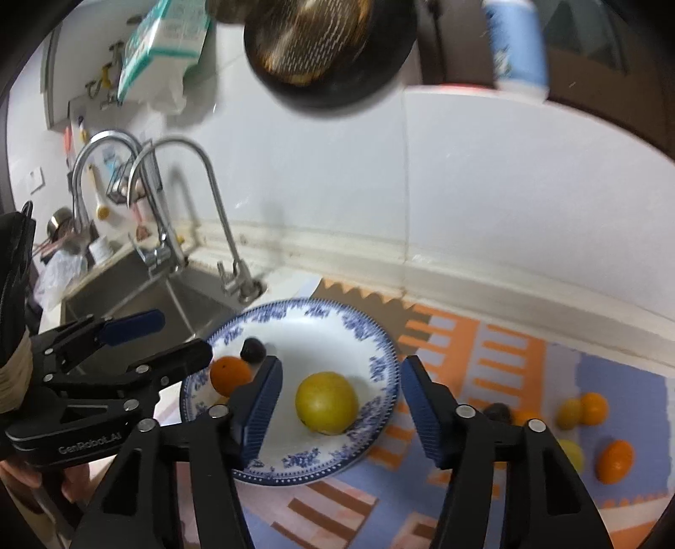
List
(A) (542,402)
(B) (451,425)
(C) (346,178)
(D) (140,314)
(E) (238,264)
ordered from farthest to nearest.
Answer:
(E) (238,264) > (C) (346,178) > (A) (542,402) > (D) (140,314) > (B) (451,425)

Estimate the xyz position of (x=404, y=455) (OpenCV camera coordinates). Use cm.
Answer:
(4.9, 12.8, 16.8)

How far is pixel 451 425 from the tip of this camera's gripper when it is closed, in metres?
0.068

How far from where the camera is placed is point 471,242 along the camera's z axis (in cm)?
26.4

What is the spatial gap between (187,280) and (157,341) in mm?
171

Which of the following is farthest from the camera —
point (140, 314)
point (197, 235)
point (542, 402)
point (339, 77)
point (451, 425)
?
point (197, 235)

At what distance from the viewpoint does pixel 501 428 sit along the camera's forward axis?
6.8 cm

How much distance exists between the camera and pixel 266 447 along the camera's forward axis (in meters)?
0.178

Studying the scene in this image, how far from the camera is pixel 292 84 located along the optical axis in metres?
0.218

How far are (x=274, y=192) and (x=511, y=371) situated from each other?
396 millimetres

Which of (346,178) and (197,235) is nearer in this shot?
(346,178)

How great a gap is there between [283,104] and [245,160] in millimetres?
126

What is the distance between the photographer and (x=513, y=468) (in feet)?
0.177

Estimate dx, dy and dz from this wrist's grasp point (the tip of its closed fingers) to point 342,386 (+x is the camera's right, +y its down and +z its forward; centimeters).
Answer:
(0.0, 3.4, 5.3)

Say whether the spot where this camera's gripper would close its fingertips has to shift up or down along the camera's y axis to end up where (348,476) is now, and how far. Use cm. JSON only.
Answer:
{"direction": "down", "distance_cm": 10.3}

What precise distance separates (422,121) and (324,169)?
0.141 m

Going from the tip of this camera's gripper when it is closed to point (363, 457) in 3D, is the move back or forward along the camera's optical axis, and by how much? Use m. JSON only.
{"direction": "forward", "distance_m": 0.042}

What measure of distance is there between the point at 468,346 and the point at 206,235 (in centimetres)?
56.3

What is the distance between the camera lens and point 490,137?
7.39 inches

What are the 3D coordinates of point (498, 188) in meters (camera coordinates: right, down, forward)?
(0.158, -0.102, 0.214)

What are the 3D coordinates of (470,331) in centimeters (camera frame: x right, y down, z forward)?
(14.2, 4.5, 25.9)

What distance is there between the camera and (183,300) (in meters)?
0.417

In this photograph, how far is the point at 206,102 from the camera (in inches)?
12.86

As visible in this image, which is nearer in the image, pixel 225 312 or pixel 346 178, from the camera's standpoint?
pixel 346 178

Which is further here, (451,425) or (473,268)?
(473,268)

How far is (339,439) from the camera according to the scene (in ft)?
0.583

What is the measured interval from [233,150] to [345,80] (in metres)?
0.249
